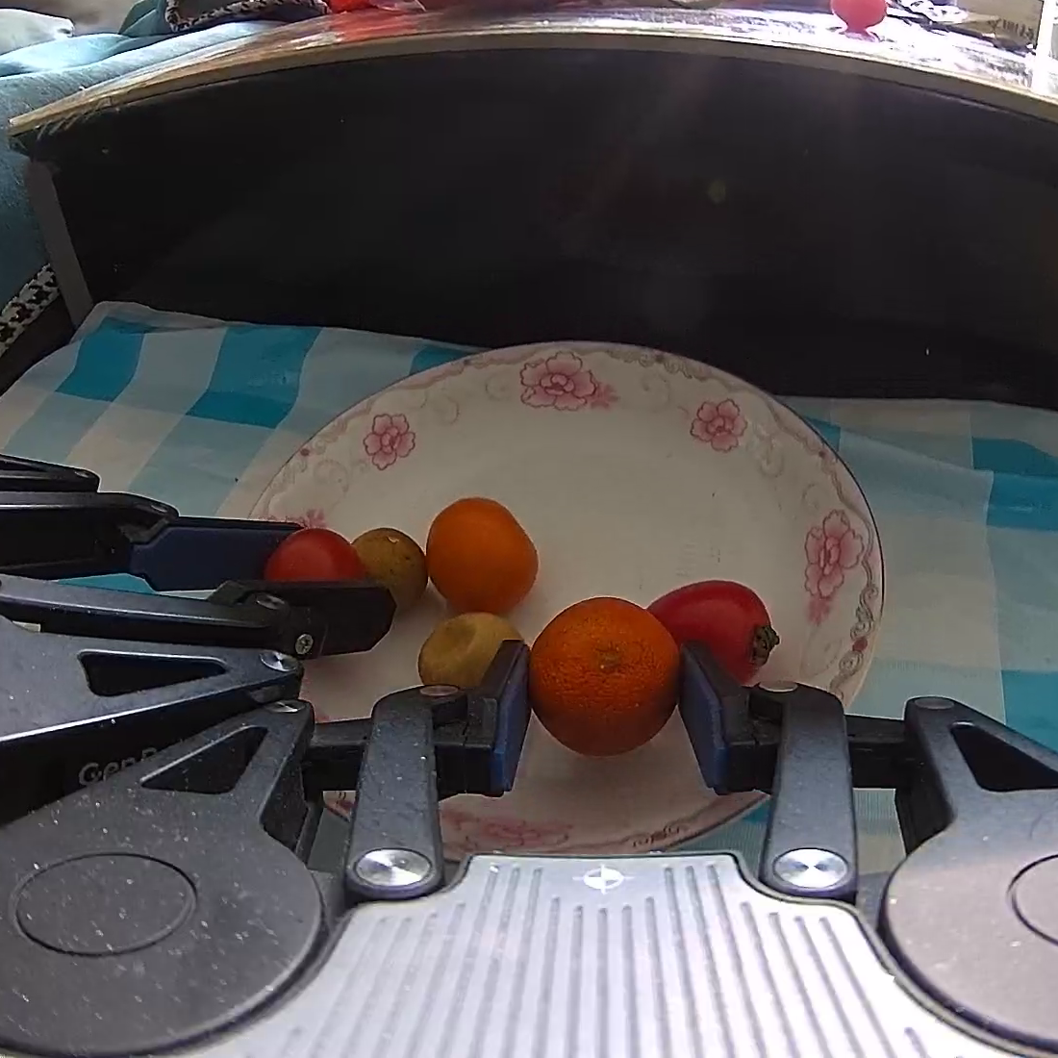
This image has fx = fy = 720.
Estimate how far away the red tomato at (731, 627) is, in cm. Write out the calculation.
Real span ≈ 2.8 cm
Endpoints: (675, 590), (770, 652)
Apparent span = √((770 - 675)² + (652 - 590)²) = 113 px
Depth = focal length × real span / apparent span = 720 × 2.8 / 113 = 17.8 cm
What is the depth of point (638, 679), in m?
0.13
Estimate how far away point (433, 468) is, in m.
0.24
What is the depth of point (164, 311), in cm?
33.9
